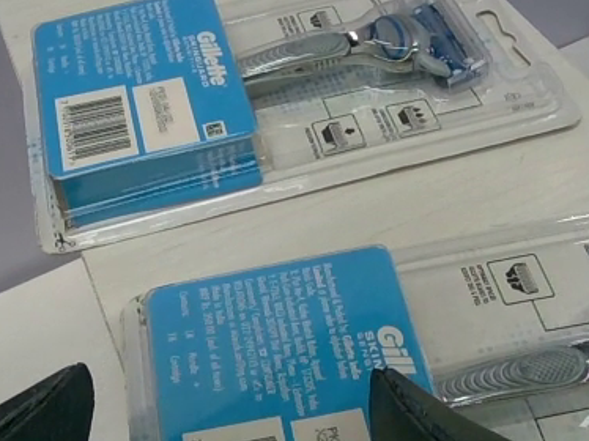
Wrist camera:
Best lateral move for the gripper to clear the blue-and-white box at (x=147, y=114): right.
From the camera's view, the hand is located, with respect to the white Gillette Skinguard pack at (x=181, y=109), on the right.
